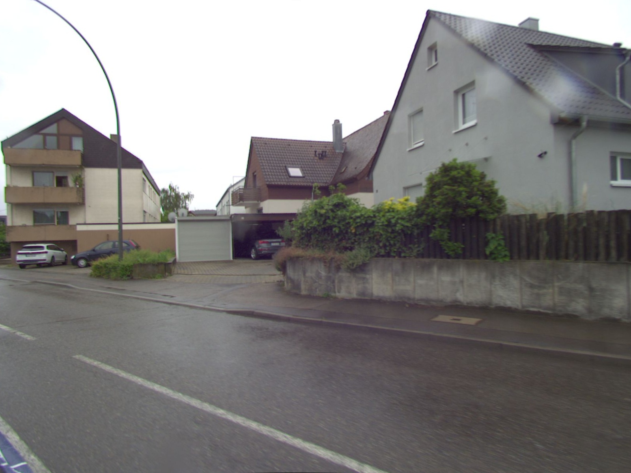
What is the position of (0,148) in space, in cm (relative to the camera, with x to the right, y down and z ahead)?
(-2274, -616, 2744)

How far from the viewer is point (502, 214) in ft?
24.3

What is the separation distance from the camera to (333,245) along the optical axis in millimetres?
9950

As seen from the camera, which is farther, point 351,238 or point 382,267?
point 351,238

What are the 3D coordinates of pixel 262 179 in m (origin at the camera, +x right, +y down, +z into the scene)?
(-3.70, -3.82, 27.21)

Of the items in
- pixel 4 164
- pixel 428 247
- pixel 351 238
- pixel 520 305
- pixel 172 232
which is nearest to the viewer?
pixel 520 305

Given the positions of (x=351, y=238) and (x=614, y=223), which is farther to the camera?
(x=351, y=238)

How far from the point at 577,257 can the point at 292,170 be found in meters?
24.4

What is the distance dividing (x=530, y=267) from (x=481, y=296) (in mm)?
989

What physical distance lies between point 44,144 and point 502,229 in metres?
32.4

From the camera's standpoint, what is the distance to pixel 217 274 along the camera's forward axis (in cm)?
1494

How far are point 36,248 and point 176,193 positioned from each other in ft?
181

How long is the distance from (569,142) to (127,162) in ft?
95.9

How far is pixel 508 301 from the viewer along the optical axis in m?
7.25

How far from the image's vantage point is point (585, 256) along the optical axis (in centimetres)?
666

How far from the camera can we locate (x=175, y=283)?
1320 centimetres

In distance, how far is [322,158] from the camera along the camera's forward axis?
29614 mm

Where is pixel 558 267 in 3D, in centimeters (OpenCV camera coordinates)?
(408, 51, 682)

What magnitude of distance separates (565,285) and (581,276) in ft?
0.89

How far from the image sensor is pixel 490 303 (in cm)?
744

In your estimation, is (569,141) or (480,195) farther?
(569,141)

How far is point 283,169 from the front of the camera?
1077 inches

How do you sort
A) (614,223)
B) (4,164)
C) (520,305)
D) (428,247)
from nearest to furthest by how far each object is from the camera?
(614,223) → (520,305) → (428,247) → (4,164)
